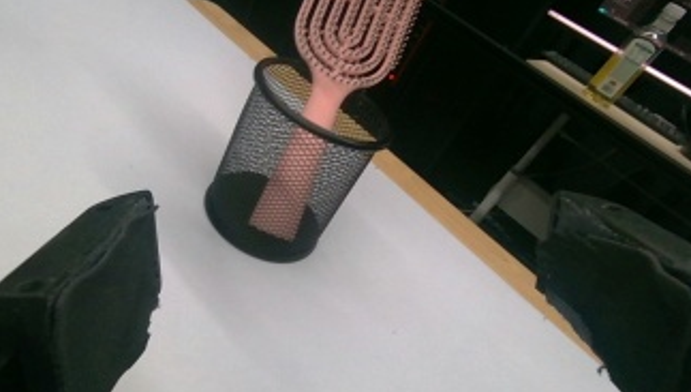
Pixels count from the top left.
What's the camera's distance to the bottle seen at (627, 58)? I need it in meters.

approximately 1.11 m

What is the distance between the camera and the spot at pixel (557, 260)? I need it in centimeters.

approximately 9 cm

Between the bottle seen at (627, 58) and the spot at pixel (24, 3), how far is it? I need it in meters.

approximately 1.19 m

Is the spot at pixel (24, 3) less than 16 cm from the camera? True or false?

false

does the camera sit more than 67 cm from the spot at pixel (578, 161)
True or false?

true

